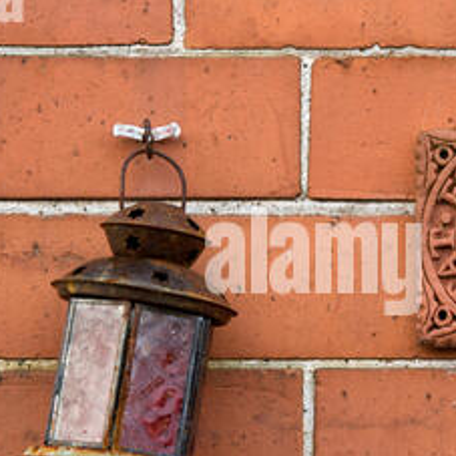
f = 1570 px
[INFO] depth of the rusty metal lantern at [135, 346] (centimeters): 70
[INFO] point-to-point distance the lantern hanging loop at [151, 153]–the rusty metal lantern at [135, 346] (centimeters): 11
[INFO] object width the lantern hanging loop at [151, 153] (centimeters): 3
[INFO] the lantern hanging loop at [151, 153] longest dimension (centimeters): 5
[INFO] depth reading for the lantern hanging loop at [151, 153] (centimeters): 77
